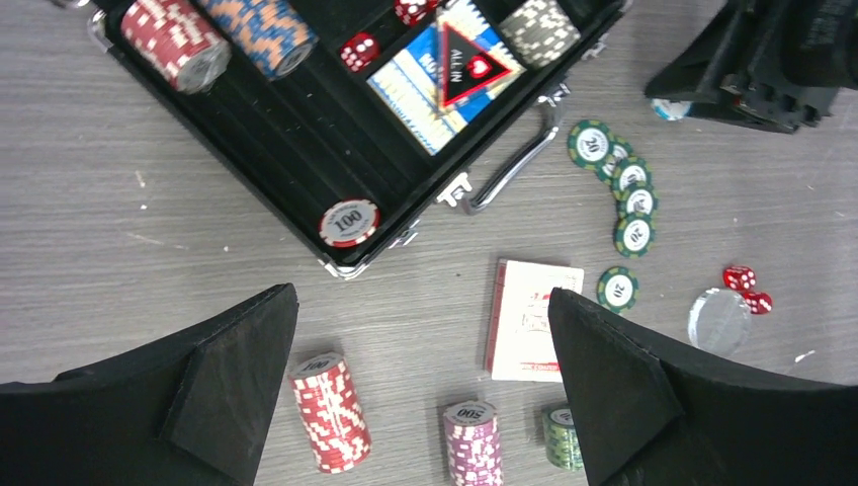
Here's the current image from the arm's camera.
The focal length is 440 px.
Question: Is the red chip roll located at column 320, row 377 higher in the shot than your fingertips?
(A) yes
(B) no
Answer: B

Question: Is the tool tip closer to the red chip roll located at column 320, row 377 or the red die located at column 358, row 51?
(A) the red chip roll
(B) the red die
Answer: A

